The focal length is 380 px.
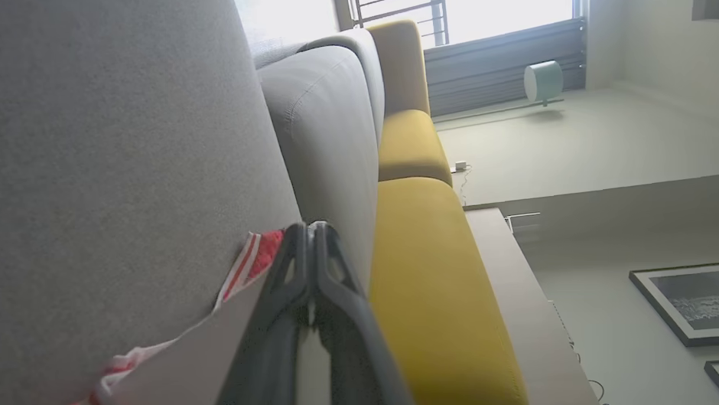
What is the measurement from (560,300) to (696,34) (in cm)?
225.6

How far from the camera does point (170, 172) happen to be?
192 millimetres

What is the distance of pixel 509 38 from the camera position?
11.643 ft

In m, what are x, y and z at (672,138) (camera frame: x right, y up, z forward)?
(1.827, 0.377, 2.371)

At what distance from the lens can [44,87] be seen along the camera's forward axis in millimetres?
126

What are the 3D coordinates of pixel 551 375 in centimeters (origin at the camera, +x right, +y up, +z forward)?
(52.5, -47.8, 109.1)

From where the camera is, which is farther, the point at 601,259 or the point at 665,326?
the point at 601,259

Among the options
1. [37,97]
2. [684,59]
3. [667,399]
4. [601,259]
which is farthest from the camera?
[684,59]

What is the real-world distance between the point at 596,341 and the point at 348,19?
10.686 ft

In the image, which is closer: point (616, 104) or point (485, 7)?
point (616, 104)

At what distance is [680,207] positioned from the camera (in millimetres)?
1985

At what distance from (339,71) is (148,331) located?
972 millimetres

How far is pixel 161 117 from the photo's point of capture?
7.52 inches

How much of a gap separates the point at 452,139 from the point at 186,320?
9.856ft

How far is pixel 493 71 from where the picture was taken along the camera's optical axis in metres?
3.633

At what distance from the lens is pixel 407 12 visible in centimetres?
364.7

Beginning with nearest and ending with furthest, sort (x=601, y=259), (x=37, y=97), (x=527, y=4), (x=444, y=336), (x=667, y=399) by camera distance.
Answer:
(x=37, y=97)
(x=444, y=336)
(x=667, y=399)
(x=601, y=259)
(x=527, y=4)

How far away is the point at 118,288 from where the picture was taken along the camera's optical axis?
0.480 feet

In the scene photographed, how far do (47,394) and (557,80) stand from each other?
3.546 m

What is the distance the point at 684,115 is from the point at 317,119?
9.797 ft

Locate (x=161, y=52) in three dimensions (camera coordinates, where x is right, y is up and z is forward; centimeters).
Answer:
(-11.4, 8.7, 20.2)

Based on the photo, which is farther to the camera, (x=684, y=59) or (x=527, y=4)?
(x=527, y=4)

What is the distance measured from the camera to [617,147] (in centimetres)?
237.9
